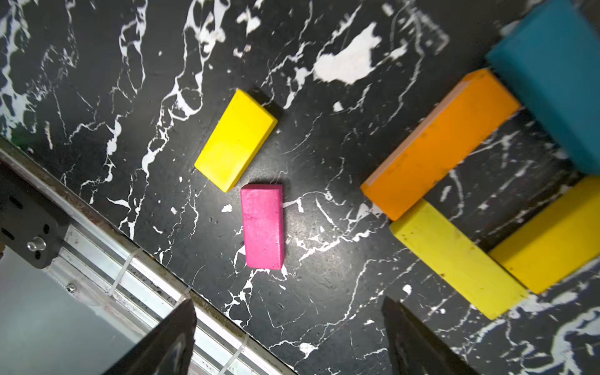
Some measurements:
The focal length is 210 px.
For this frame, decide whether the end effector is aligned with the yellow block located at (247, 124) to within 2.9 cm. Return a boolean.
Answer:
false
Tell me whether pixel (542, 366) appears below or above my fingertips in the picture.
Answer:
Pixel (542, 366) appears below the fingertips in the picture.
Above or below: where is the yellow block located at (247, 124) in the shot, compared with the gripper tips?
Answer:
In the shot, the yellow block located at (247, 124) is above the gripper tips.
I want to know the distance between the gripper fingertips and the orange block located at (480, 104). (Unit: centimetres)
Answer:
Distance is 14.2 cm.
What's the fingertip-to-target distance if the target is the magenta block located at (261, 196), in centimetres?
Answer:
Distance is 7.5 cm.
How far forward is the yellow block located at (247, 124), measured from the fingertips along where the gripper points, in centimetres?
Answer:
7.9 cm.
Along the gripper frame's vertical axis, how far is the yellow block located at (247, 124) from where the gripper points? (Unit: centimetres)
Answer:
Go 6.2 cm up.
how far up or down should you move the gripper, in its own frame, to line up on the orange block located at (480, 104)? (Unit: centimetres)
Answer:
Go 7.5 cm up.
